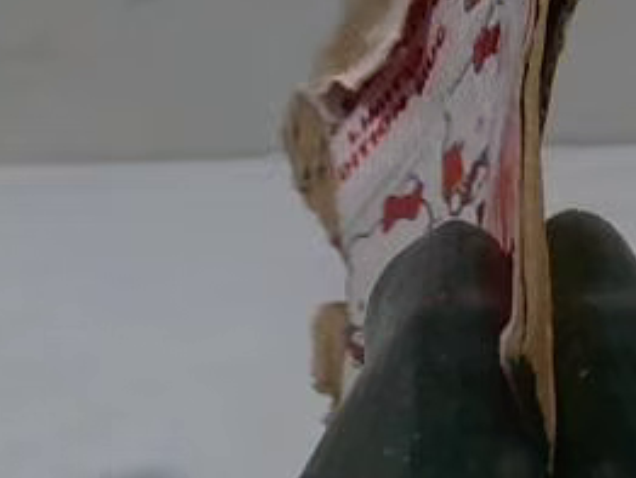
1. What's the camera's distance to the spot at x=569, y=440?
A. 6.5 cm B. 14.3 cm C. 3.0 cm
A.
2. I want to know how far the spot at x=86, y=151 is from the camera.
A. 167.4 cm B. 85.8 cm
B.
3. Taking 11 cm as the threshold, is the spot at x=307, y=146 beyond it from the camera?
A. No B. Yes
B.
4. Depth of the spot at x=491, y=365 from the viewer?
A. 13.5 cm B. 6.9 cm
B.
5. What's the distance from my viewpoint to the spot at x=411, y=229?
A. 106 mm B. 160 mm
B.
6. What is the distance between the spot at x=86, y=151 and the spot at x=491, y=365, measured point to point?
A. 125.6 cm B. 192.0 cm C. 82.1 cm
C.
